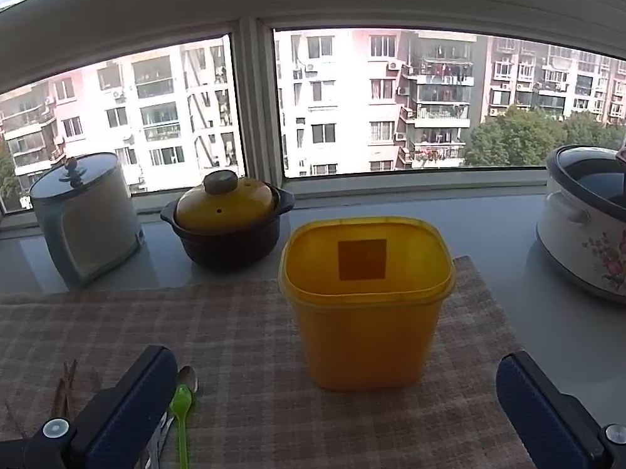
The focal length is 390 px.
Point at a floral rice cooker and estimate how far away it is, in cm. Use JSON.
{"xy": [619, 227], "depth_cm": 37.8}
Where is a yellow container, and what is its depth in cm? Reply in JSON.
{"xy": [366, 302], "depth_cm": 28.3}
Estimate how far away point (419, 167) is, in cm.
74.6
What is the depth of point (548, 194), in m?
0.499
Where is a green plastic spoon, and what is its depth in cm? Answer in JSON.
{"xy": [185, 453], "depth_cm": 30.4}
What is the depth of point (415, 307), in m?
0.290
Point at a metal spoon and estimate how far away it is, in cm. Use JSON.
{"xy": [188, 376], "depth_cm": 37.1}
